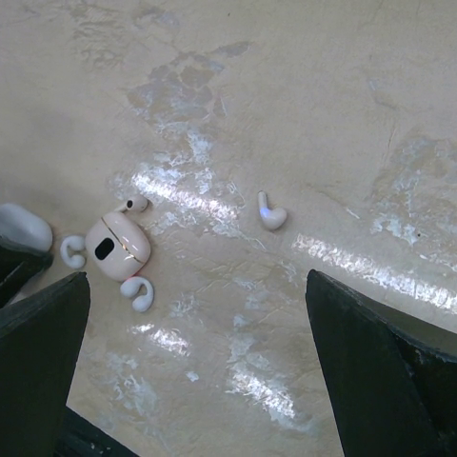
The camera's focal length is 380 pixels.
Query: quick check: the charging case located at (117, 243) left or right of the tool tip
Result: Easy: left.
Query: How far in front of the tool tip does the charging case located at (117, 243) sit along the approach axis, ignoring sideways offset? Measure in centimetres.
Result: Approximately 9.7 cm.
